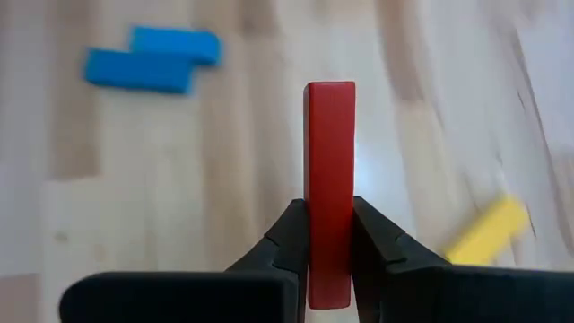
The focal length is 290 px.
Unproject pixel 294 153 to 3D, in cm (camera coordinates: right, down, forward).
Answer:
(0.3, -0.9, 25.3)

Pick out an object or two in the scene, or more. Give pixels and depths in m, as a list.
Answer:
- red block [329, 135]: 0.088 m

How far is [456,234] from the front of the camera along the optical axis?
0.243 meters

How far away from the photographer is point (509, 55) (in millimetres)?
269

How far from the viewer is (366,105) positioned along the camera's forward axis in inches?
10.26

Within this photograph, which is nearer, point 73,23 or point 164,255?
point 164,255

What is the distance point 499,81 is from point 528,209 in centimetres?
11.7

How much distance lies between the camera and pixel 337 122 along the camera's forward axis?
0.088m

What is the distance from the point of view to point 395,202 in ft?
0.811

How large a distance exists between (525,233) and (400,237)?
0.244 metres

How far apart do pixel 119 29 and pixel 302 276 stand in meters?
0.301

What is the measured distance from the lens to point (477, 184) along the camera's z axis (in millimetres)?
250

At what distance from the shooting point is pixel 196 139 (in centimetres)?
25.5

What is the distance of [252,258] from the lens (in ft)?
0.208

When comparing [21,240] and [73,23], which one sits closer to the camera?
[21,240]

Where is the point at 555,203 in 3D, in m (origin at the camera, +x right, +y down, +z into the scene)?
(0.227, 0.034, 0.247)

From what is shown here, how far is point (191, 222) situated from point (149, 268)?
50 mm
